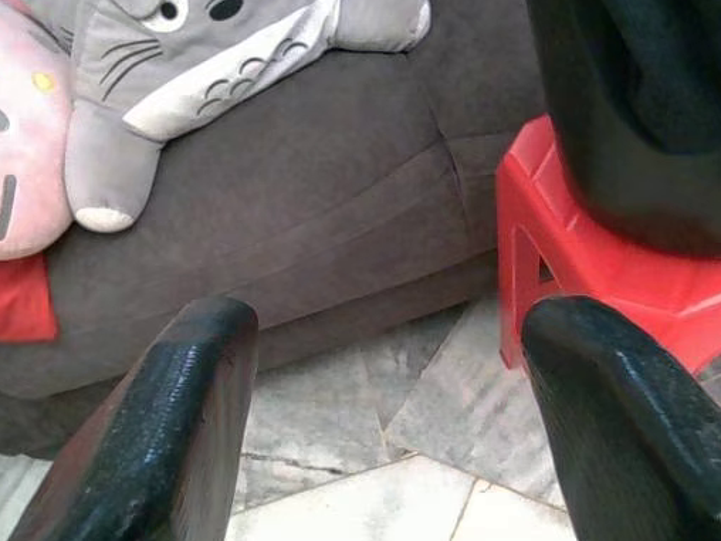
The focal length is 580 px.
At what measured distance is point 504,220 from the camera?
0.585 metres

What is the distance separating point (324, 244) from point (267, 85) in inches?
8.09

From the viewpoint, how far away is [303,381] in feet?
3.019

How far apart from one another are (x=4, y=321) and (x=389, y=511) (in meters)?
0.523

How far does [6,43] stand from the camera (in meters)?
0.642

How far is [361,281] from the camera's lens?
2.289ft

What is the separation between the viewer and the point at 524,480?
726 millimetres

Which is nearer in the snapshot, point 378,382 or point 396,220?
point 396,220

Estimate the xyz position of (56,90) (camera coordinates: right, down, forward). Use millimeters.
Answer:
(-342, -203, 651)

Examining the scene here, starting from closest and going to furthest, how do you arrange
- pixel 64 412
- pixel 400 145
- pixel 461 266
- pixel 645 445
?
pixel 645 445, pixel 400 145, pixel 461 266, pixel 64 412

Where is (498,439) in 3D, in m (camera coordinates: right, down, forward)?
(0.185, 0.225, 0.766)

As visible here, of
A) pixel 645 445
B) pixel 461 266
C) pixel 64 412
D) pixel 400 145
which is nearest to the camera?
pixel 645 445

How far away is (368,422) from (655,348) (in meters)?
0.796

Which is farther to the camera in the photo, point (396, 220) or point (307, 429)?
point (307, 429)

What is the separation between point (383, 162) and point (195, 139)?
227 mm

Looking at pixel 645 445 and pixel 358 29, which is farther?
pixel 358 29

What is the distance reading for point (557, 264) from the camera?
1.570 ft

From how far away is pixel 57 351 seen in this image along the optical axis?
70.6cm

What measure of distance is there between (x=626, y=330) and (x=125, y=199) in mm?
633

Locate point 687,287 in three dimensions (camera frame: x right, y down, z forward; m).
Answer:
(0.221, 0.012, 0.391)

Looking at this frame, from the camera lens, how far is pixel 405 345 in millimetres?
898

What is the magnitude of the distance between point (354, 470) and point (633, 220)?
0.557 metres

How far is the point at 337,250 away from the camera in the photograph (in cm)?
65.3
